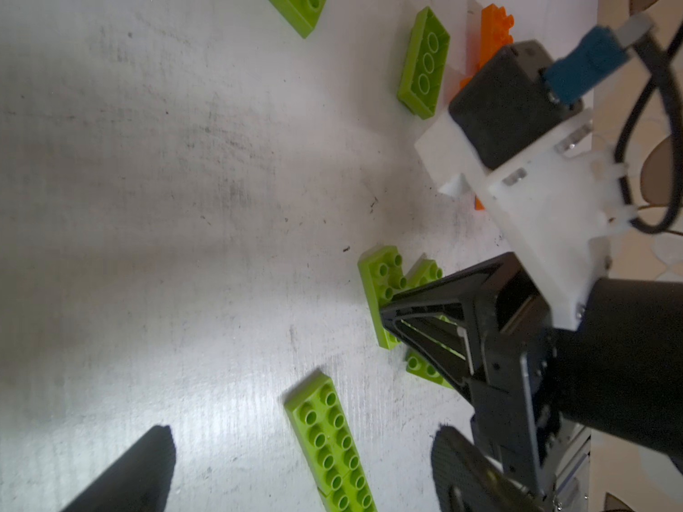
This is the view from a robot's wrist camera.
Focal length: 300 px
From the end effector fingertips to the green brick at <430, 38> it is 10.4 in.
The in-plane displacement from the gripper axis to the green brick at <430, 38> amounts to 3.7 in to the right and 5.1 in up.
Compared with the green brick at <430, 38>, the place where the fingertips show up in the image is lower.
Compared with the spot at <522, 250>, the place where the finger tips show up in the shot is lower.
